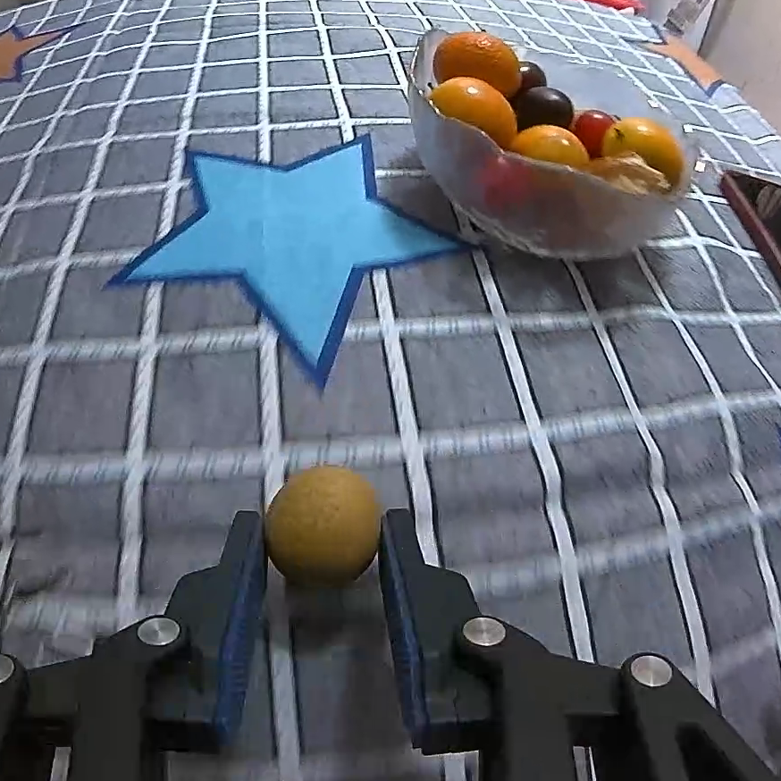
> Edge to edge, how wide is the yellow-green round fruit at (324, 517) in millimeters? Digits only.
24
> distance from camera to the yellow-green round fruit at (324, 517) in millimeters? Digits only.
108
